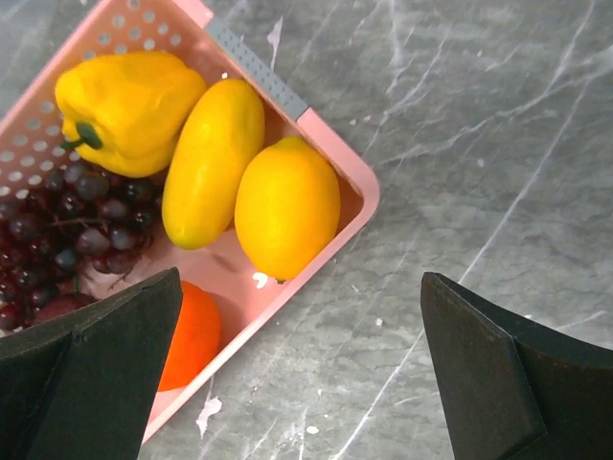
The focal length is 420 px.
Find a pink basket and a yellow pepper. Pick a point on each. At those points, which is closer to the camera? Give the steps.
Pink basket: at (175, 26), depth: about 29.3 cm
Yellow pepper: at (127, 95), depth: about 24.8 cm
Depths: 24.8 < 29.3
Closer: yellow pepper
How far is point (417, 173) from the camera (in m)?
0.29
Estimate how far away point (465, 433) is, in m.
0.10
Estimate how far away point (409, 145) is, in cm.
29.3
